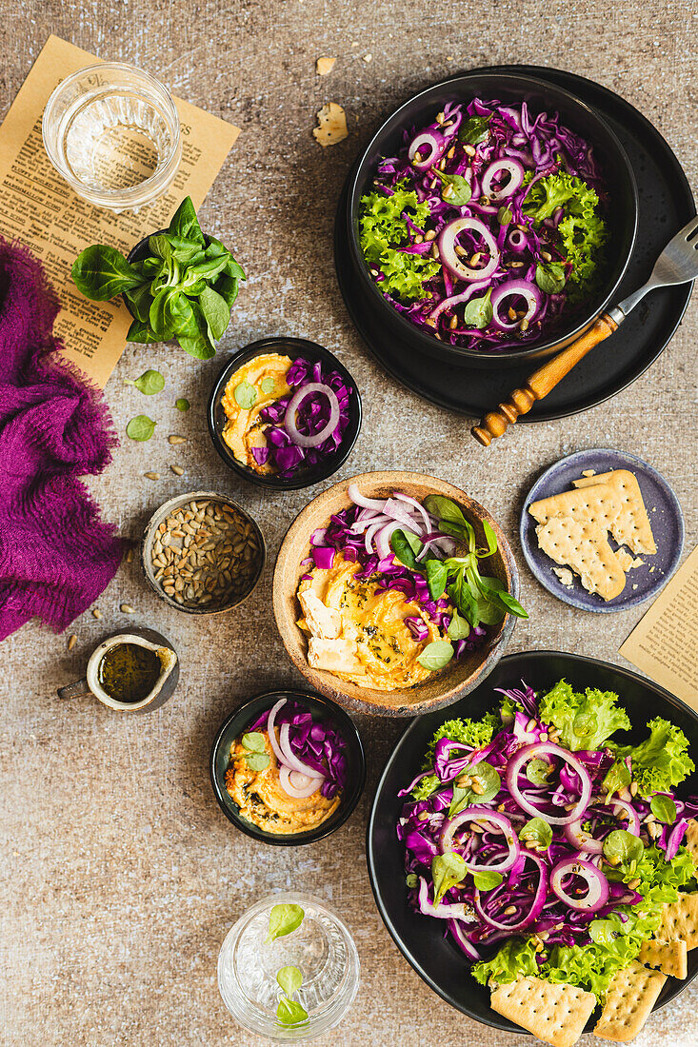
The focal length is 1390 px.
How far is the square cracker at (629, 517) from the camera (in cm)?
93.5
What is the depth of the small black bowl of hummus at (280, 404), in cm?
90.6
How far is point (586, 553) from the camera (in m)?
0.934
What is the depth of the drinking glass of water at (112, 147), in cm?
92.8
